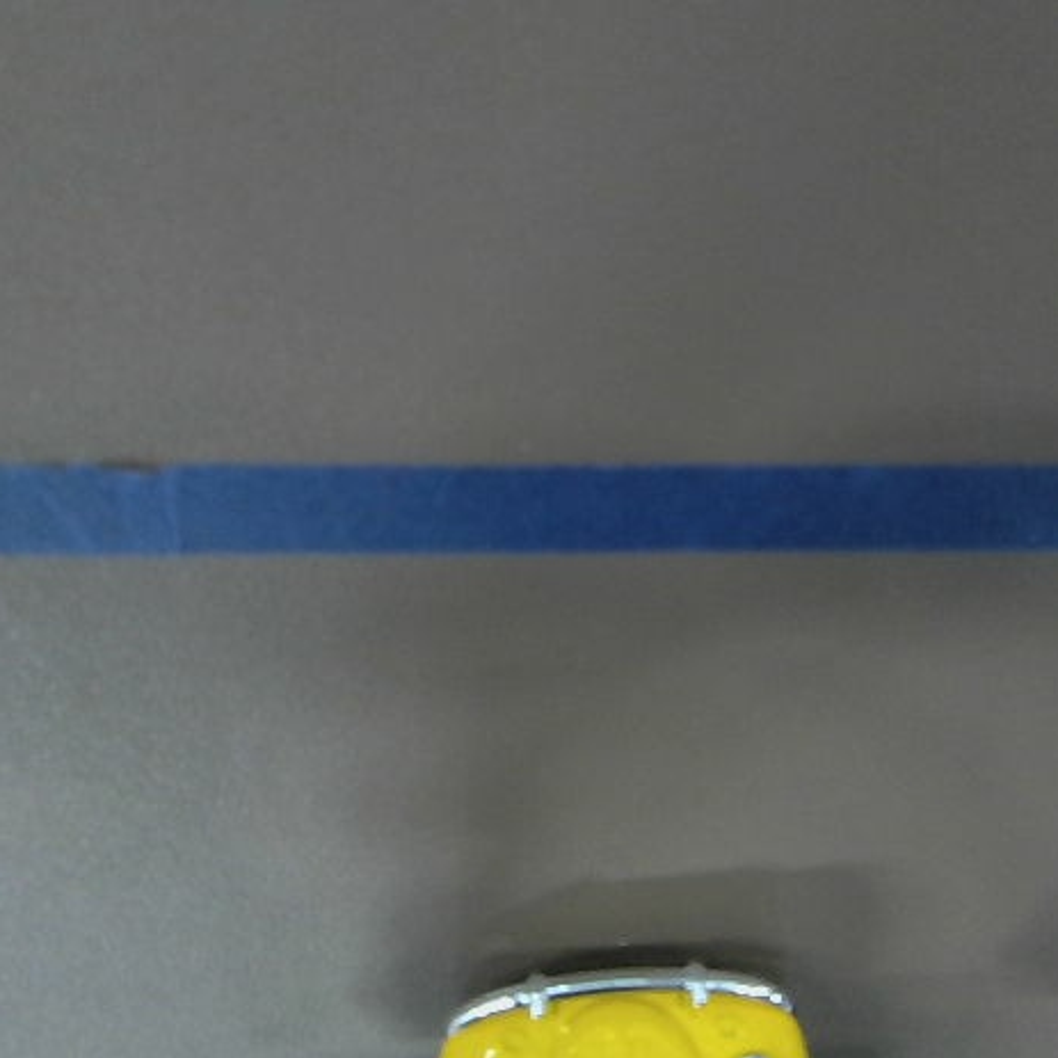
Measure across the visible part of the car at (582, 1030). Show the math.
Real span: about 4.5 cm
Endpoints: (449, 1030), (798, 1030)
Span in the image = 798 - 449 = 349 px
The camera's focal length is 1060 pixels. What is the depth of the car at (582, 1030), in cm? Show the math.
Distance = focal length * real span / span in the image = 1060 * 4.5 / 349 = 13.7 cm
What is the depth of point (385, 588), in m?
0.11
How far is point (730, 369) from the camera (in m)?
0.10
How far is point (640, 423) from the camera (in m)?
0.10
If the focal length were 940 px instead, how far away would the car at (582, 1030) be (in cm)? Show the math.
Distance = focal length * real span / span in the image = 940 * 4.5 / 349 = 12.1 cm
